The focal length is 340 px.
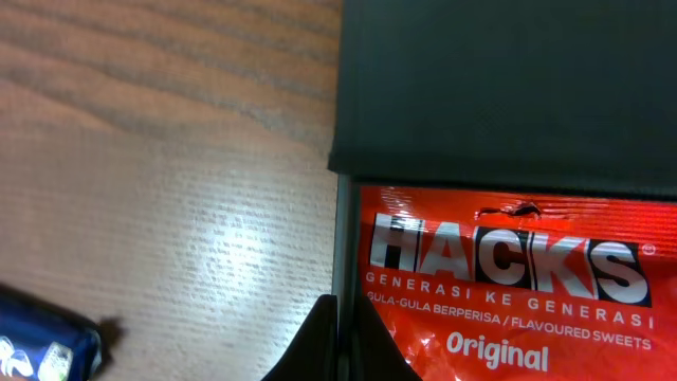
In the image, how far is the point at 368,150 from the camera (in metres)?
0.140

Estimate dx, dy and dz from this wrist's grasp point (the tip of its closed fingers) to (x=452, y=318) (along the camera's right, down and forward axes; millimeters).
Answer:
(36, 7, 14)

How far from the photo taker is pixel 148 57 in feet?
0.453

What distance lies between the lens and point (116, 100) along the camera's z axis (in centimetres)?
14.2

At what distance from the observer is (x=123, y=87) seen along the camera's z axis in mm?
141

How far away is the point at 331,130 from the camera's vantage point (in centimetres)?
14.3

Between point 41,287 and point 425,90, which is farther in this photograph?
point 41,287

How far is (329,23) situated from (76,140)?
0.388ft

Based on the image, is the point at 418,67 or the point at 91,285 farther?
the point at 91,285

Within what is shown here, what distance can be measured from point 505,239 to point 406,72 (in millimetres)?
72

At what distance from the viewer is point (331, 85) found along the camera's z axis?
0.457ft

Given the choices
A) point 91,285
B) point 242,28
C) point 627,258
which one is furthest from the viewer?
point 91,285

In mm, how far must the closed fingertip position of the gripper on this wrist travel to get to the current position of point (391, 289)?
26

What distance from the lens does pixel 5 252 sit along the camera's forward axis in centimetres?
15.8

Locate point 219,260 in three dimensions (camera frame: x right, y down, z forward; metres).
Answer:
(-0.056, 0.032, 0.157)

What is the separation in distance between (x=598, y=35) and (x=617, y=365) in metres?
0.117

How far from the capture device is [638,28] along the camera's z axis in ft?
0.428

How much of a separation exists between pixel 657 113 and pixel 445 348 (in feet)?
0.404

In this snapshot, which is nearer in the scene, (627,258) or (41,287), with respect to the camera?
(627,258)

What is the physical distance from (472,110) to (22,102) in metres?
0.186

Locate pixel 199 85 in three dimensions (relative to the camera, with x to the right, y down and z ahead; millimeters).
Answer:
(-58, -43, 140)

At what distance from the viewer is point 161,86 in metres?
0.141

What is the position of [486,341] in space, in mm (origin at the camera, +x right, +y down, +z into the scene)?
(45, 47, 106)

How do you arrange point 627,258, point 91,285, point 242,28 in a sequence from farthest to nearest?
point 91,285 → point 242,28 → point 627,258

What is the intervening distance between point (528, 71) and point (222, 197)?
135 millimetres

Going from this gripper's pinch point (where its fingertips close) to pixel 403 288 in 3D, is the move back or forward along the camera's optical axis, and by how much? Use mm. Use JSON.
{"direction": "forward", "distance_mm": 19}

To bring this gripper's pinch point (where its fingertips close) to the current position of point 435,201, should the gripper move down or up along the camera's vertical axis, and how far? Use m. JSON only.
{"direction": "up", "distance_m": 0.030}
